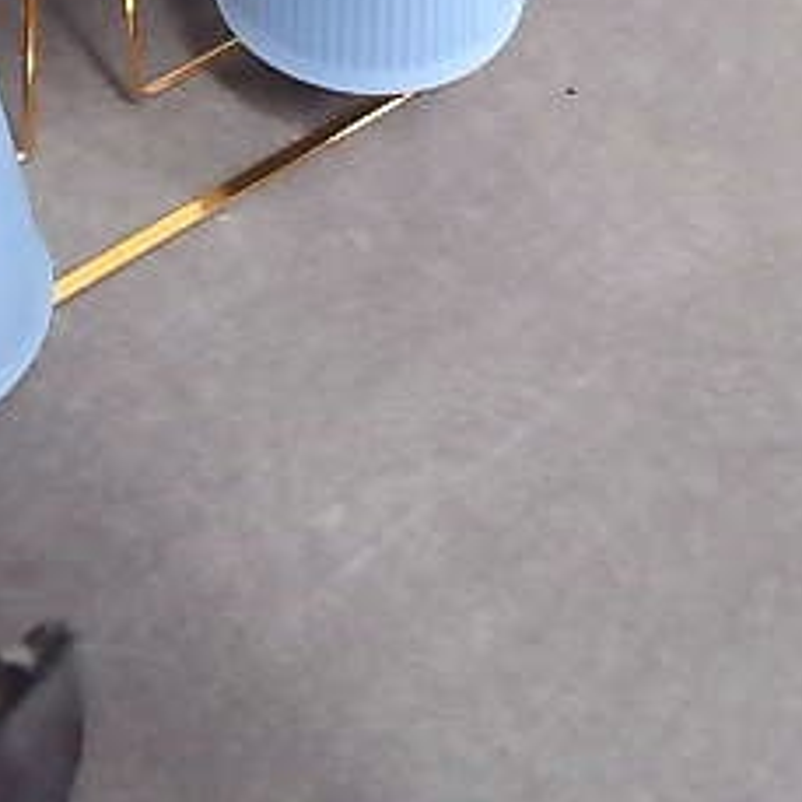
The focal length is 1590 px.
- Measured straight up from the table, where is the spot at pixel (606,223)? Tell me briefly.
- It's 0.000m up.
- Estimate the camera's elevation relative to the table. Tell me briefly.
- It's 0.354m up.
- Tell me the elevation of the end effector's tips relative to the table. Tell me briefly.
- I'd estimate 0.240m.
